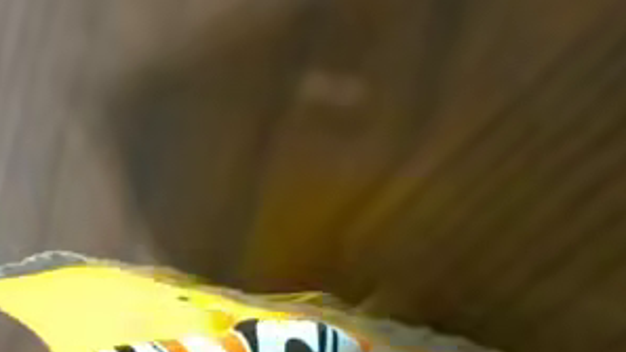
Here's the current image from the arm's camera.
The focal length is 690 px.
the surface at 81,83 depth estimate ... 13.8 centimeters
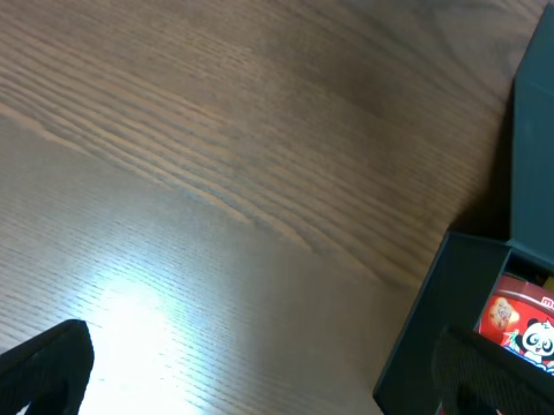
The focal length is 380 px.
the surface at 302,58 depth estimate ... 34.4 centimeters
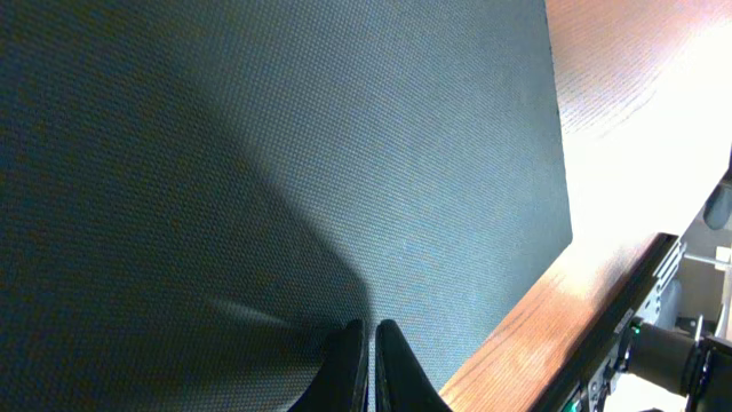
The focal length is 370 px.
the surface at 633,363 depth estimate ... 42.8 centimeters
